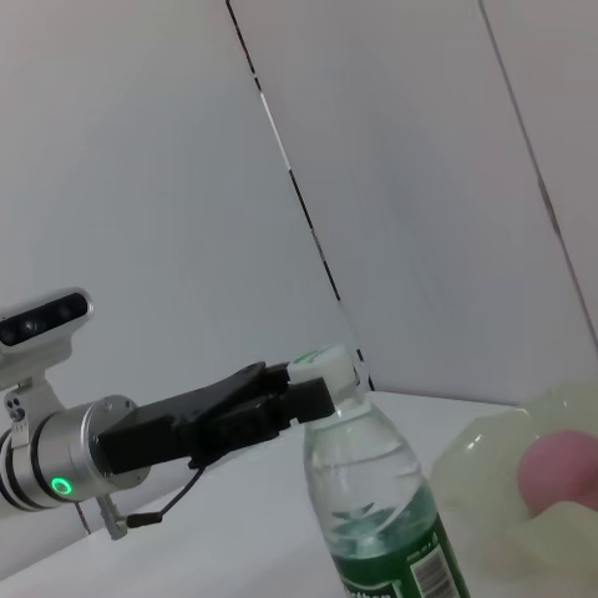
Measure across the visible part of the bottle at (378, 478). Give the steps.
True size ~ 5.9 cm
Endpoints: (312, 503), (419, 464)
Size in pixels = sqrt((419 - 312)**2 + (503 - 464)**2) = 114 px
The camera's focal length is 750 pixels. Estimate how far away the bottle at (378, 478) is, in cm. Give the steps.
Depth = focal length * true size / size in pixels = 750 * 5.9 / 114 = 38.8 cm
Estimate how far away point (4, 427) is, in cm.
85.1
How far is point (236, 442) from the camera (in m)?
0.409
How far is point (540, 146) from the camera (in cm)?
60.7
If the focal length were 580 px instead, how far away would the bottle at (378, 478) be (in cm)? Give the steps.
Depth = focal length * true size / size in pixels = 580 * 5.9 / 114 = 30.0 cm
